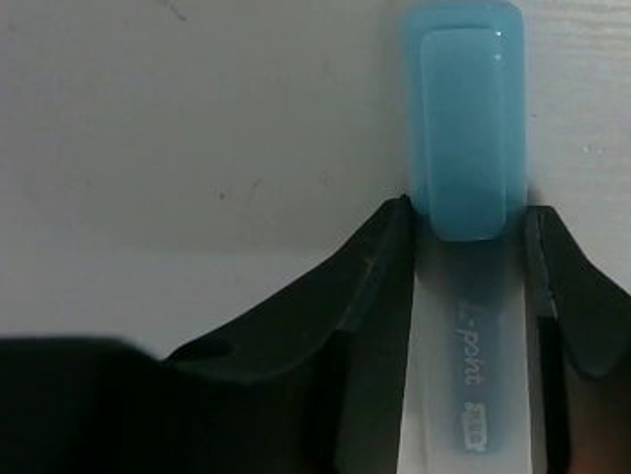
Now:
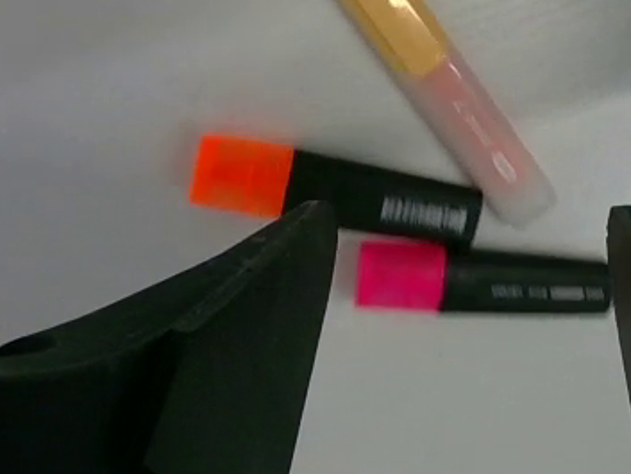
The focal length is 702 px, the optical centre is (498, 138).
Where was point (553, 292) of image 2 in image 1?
out of view
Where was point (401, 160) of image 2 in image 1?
out of view
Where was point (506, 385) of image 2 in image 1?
out of view
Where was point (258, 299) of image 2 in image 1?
on the gripper
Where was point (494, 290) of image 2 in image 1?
out of view
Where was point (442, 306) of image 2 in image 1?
out of view
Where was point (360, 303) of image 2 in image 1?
out of view
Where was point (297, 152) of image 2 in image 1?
out of view
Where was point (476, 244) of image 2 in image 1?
out of view
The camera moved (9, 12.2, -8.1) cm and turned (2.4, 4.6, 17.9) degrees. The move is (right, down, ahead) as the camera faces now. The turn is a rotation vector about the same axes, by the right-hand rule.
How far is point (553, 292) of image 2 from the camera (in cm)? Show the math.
Same point in image 1: out of view, so can't triangulate
Depth ≈ 28.0 cm
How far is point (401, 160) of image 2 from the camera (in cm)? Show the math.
Same point in image 1: out of view, so can't triangulate
Depth ≈ 26.8 cm
